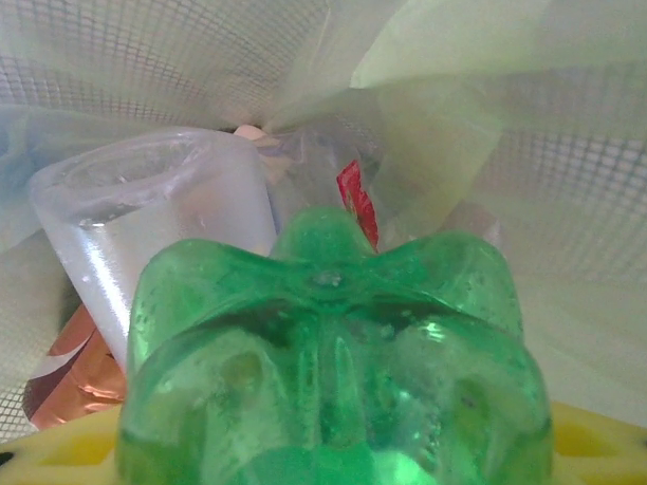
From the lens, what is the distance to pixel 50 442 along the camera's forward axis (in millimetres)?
67

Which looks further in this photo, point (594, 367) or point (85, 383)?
point (594, 367)

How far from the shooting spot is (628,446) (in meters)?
0.06

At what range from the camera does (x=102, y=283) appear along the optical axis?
12.3 centimetres

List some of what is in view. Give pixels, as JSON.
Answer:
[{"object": "green bottle", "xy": [328, 357]}]

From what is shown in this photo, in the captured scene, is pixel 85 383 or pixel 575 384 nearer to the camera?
pixel 85 383

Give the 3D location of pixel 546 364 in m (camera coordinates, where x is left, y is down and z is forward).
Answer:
(-0.126, 0.069, 0.232)

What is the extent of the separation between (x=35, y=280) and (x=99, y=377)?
0.10m

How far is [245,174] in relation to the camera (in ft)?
0.46

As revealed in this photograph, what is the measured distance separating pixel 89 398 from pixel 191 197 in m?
0.11

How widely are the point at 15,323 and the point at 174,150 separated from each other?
7.18 inches

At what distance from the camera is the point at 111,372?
6.92 inches

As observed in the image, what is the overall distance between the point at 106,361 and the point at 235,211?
3.82 inches

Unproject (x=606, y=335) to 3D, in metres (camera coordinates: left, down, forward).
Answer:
(-0.157, 0.052, 0.228)

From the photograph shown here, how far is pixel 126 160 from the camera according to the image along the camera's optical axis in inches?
5.08

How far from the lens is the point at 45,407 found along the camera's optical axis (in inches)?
6.91

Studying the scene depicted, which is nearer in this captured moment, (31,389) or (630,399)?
(31,389)

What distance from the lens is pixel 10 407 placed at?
0.23 meters
